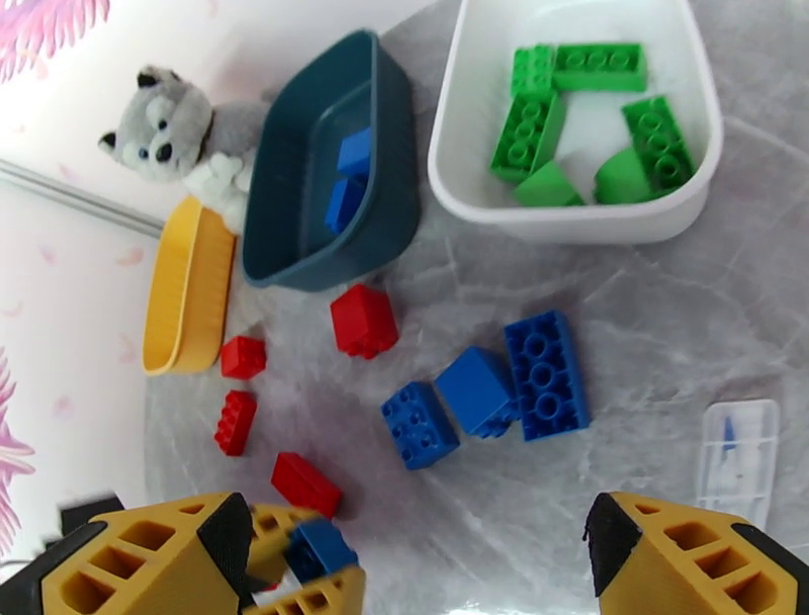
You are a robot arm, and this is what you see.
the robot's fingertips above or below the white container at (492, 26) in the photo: below
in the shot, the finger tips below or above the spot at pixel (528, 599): above
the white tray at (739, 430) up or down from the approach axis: down
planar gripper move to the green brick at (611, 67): 12.5 cm to the right, then 12.4 cm up
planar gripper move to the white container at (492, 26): 5.8 cm to the right, then 15.5 cm up
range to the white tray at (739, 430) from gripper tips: 15.9 cm
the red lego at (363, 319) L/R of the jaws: left
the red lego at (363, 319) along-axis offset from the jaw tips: 19.4 cm
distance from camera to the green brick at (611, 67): 21.9 cm
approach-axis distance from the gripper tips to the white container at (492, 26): 28.3 cm
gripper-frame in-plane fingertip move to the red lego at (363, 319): 3.6 cm to the left, then 5.2 cm down
